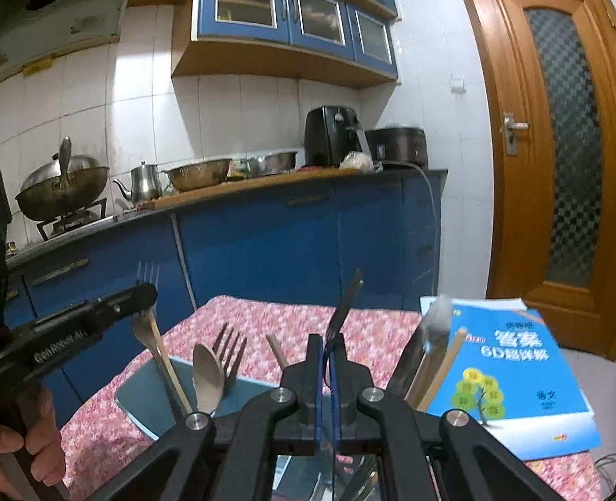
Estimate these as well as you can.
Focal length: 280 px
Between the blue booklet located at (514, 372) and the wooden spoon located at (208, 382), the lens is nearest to the wooden spoon.
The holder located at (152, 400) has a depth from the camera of 6.4 in.
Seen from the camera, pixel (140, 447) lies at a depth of 7.4 in.
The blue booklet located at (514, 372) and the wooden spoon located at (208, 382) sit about 12.2 in from each other.
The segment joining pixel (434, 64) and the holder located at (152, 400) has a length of 63.6 in.
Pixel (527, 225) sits 35.0 in from the camera.
